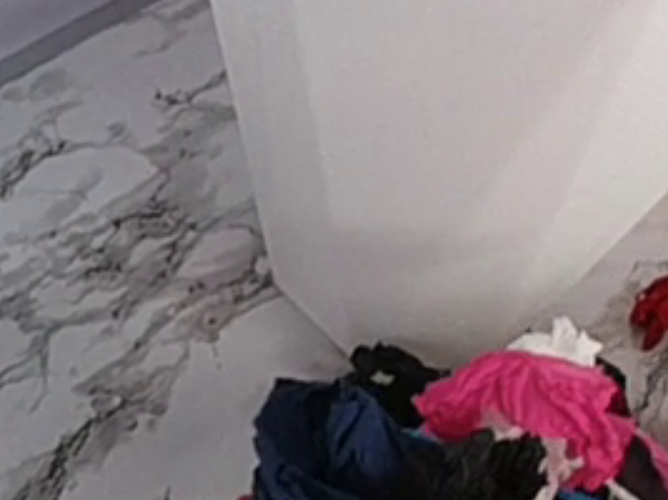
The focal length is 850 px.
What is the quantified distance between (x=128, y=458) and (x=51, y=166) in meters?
0.183

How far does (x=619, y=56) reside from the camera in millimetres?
180

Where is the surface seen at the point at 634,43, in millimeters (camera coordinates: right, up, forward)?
(67, 46, 176)

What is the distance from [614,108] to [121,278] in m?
0.299

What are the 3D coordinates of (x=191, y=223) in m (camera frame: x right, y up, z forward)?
(-0.077, 0.014, 0.453)

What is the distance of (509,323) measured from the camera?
35.7 cm

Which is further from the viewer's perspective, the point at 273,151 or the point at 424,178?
the point at 273,151

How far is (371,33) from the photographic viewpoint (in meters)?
0.204

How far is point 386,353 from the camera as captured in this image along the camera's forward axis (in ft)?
1.253

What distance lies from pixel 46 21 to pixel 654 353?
0.427 m

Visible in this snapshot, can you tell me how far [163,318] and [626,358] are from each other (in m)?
0.245

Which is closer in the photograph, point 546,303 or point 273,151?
point 273,151

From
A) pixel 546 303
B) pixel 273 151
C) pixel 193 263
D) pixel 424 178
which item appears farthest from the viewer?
pixel 193 263

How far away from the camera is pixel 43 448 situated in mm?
383

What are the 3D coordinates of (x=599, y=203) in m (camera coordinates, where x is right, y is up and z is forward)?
(0.084, 0.016, 0.260)

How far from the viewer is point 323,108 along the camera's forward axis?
0.244m

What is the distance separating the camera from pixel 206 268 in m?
0.439

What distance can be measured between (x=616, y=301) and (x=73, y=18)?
0.387 m

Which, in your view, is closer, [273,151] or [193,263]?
[273,151]

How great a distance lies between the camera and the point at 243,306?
430mm

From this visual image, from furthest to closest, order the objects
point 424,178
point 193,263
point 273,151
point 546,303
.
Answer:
point 193,263
point 546,303
point 273,151
point 424,178

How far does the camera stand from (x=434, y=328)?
0.356m

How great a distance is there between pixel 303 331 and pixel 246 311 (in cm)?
3.1
